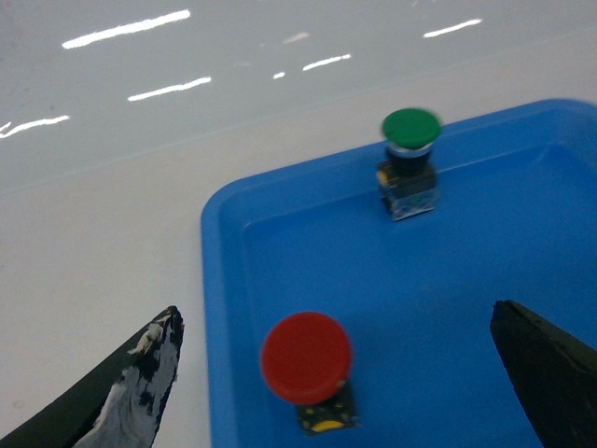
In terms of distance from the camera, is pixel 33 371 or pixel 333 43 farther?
pixel 333 43

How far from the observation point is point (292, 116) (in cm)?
45.6

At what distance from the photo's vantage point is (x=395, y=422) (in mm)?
210

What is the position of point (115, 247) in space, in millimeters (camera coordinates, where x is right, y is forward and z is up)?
(-173, 343, -12)

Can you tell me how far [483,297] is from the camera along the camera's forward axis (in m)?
0.257

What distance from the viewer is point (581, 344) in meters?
0.081

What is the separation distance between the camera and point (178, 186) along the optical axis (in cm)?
39.3

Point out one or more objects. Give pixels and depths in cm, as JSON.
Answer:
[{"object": "red button", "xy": [306, 357], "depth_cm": 16.8}, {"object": "shallow blue tray", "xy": [219, 279], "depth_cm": 26.0}]

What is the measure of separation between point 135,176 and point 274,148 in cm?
15.7

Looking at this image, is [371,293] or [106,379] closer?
[106,379]

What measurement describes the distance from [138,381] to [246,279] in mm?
211

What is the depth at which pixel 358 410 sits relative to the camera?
0.216 m

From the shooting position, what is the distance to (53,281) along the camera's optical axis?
12.85 inches

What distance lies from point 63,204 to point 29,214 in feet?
0.118

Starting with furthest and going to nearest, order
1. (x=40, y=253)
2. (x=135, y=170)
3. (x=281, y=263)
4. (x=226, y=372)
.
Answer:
(x=135, y=170) → (x=40, y=253) → (x=281, y=263) → (x=226, y=372)

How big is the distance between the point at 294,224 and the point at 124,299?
0.149m

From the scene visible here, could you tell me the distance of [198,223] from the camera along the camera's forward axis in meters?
0.348

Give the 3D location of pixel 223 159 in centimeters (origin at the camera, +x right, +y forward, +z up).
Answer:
(-9.1, 41.5, 8.3)
